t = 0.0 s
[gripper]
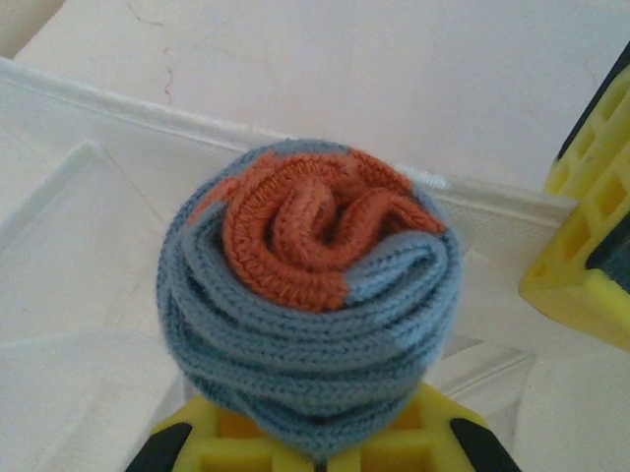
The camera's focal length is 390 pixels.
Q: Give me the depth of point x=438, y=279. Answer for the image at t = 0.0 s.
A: Close to 0.06 meters.
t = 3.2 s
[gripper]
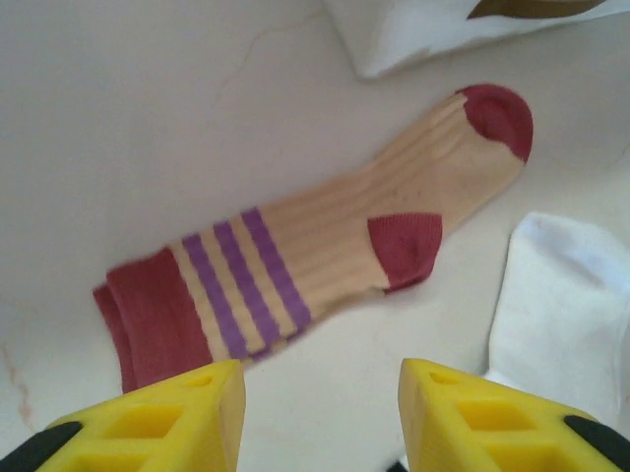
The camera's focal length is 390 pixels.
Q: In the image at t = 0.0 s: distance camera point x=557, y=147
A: Roughly 0.22 meters.
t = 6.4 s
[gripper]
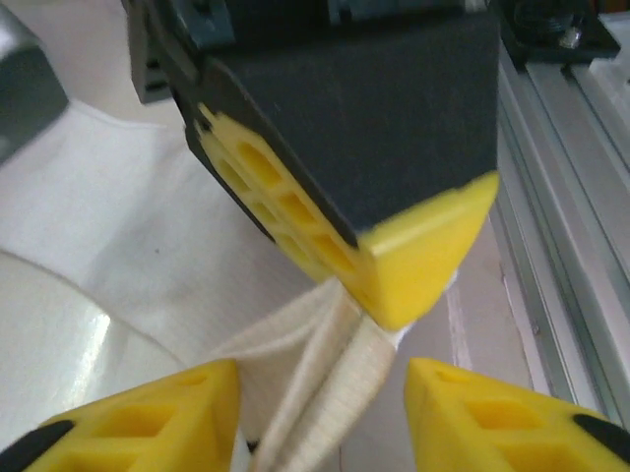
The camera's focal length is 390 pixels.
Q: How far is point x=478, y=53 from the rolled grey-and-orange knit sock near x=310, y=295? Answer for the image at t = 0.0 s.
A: It comes to 0.26 meters.
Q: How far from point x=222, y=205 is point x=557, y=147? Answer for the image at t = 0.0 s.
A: Around 0.23 meters.
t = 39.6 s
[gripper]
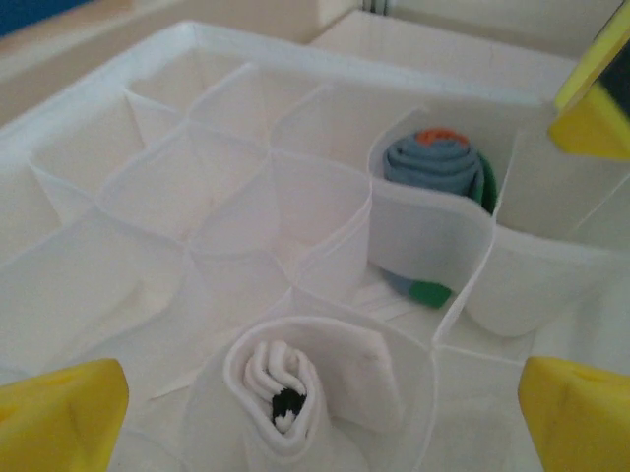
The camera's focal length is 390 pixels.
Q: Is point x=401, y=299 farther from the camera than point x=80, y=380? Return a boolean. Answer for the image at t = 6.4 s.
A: false
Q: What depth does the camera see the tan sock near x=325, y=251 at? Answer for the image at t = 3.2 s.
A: It's 0.24 meters away.
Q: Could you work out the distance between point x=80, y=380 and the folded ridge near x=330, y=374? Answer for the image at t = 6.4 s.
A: Looks like 0.10 meters.
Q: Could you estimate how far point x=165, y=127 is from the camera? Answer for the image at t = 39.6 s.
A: Roughly 0.25 meters from the viewpoint.
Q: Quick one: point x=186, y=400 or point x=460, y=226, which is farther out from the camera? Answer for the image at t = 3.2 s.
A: Point x=460, y=226.
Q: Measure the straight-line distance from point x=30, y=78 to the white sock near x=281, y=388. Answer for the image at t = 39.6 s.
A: ~0.27 meters
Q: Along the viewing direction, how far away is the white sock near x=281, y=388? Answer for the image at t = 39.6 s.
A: Looks like 0.14 meters.
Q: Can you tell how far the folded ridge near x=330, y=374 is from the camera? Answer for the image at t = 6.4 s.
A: Roughly 0.08 meters from the viewpoint.
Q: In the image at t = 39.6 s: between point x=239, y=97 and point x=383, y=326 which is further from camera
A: Point x=239, y=97 sits farther back.
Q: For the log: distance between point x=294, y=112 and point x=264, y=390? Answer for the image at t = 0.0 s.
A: Best guess: 0.21 meters.
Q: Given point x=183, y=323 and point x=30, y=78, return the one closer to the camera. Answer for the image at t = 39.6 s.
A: Point x=183, y=323, I think.
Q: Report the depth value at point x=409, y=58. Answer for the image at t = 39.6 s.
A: 0.46 meters.
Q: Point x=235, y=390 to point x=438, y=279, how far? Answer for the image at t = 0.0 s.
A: I'd say 0.04 meters.
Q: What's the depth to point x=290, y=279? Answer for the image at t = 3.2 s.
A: It's 0.24 meters away.
